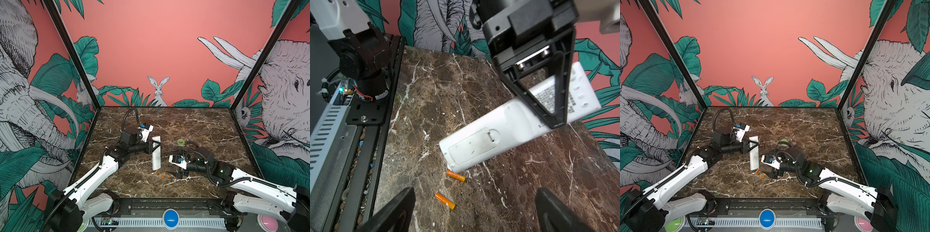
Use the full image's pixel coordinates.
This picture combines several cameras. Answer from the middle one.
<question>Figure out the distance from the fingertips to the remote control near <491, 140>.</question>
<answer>6.9 centimeters</answer>
